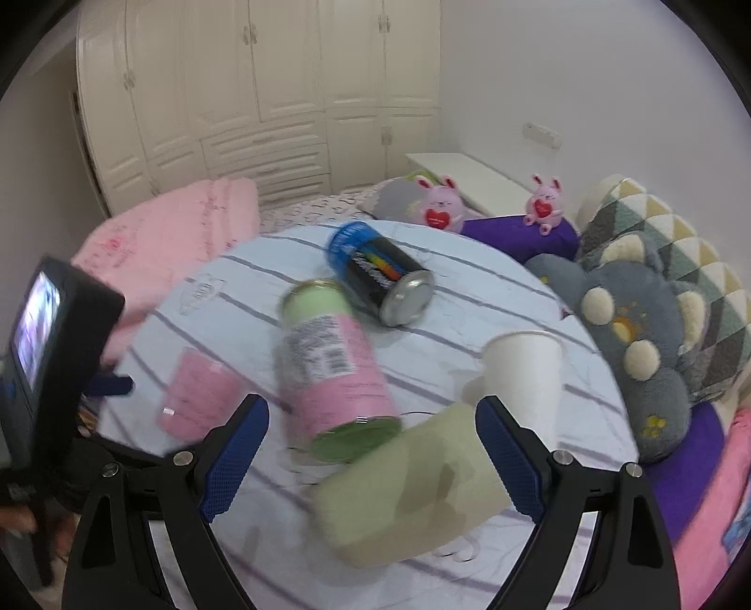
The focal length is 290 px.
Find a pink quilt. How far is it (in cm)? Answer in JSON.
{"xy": [144, 250], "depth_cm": 72.7}
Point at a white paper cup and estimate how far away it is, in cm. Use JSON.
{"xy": [522, 363], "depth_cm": 17.4}
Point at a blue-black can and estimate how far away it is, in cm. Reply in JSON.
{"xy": [397, 289], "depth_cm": 24.1}
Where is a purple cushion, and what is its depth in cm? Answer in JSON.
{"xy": [507, 233], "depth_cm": 66.0}
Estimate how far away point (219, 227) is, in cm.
87.8
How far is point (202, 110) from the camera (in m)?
1.141
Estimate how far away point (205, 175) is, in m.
1.435
